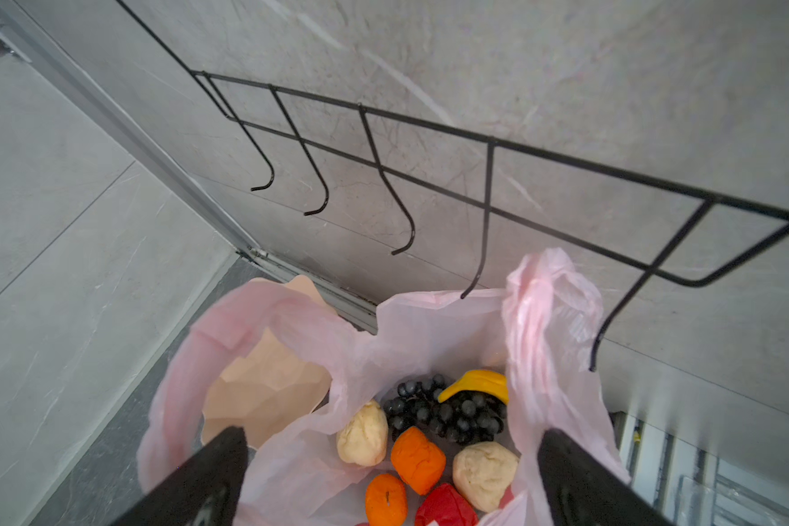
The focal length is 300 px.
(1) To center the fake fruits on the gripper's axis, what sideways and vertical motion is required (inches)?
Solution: 1.6 inches right and 10.1 inches down
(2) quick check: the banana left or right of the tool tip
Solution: right
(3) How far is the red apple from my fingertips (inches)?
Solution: approximately 12.7 inches
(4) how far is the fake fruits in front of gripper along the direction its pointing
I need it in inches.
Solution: approximately 6.8 inches
